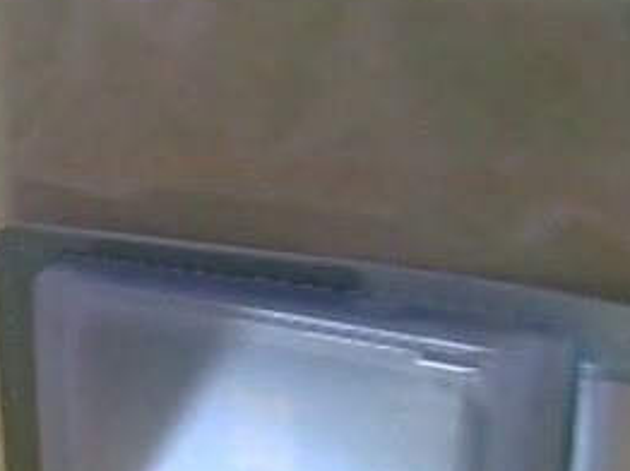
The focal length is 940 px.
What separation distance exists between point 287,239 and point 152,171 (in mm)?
22

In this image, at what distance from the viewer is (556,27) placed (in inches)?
4.02

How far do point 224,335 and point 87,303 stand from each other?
2.2cm

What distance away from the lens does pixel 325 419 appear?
108 millimetres

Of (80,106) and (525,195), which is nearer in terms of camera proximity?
(525,195)

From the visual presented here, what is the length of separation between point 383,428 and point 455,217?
0.03 meters

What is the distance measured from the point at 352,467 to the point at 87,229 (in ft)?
0.18

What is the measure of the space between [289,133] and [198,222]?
0.02 metres

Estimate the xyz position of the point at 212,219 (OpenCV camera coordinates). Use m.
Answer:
(-0.014, -0.002, 0.126)

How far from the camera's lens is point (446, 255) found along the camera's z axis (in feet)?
0.37

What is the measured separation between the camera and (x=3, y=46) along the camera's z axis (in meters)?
0.14

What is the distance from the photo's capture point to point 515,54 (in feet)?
0.34

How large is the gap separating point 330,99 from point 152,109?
0.087 feet

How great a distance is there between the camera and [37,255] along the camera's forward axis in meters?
0.14

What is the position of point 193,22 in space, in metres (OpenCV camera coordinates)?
(-0.016, -0.027, 0.122)

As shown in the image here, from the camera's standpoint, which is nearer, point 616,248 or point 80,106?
point 616,248

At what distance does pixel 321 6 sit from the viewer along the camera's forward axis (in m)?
0.11

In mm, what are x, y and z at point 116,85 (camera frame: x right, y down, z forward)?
(-28, -21, 129)

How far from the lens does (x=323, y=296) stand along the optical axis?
0.375 ft

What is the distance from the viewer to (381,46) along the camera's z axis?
111 millimetres

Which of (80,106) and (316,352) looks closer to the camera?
(316,352)
